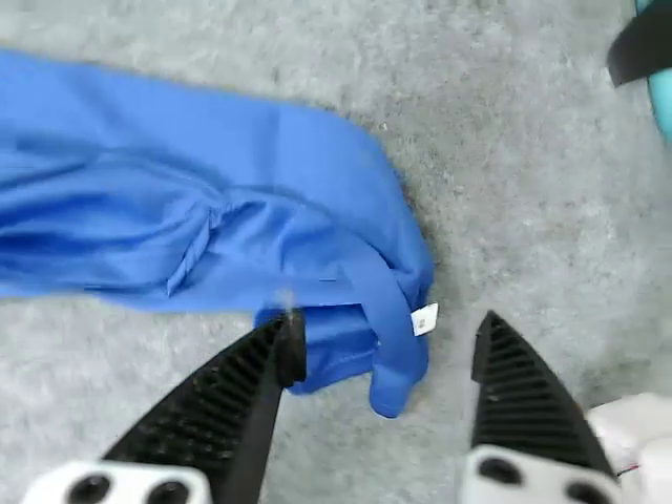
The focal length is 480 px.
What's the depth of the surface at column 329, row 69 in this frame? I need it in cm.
around 28 cm
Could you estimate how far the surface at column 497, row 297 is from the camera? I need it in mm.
around 289 mm
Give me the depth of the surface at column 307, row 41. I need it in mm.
around 281 mm
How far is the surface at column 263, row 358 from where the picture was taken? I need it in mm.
around 112 mm
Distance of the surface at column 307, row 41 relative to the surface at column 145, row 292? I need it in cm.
around 17 cm
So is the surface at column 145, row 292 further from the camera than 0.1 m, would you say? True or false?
true
